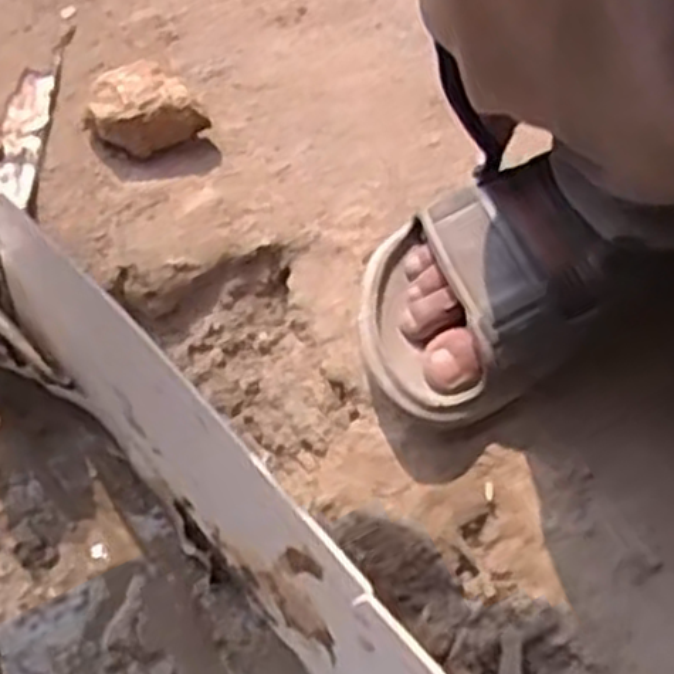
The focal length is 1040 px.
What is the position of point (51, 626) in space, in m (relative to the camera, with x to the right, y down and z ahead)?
(-0.143, 0.144, 0.526)

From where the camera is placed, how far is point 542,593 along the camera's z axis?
533mm

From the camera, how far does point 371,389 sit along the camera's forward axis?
22.06 inches

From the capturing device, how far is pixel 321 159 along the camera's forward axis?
0.619m

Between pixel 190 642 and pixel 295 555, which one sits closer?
pixel 295 555

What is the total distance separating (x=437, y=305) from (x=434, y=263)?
26 millimetres

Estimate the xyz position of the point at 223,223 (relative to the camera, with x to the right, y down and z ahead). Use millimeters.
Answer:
(-65, -65, 591)

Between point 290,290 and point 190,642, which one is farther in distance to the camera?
point 290,290

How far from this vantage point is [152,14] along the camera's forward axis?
64.8 cm

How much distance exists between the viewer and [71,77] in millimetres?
620

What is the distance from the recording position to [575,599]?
53.2cm

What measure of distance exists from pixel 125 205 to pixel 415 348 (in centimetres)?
18.7

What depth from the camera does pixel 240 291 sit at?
59.6cm

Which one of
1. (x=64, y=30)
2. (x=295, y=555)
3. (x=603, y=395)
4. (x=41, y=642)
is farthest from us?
(x=64, y=30)

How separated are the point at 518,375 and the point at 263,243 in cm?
16.1

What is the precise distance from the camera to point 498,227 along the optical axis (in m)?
0.547

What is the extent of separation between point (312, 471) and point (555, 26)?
1.195 feet

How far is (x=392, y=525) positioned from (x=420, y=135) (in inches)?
9.34

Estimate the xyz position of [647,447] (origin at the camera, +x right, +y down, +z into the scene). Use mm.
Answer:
(165, 58, 568)

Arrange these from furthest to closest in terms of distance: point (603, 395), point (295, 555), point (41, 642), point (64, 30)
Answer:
point (64, 30), point (603, 395), point (41, 642), point (295, 555)

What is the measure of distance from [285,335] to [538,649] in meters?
0.211

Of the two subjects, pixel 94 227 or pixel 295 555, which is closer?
pixel 295 555

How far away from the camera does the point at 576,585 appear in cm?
53.2
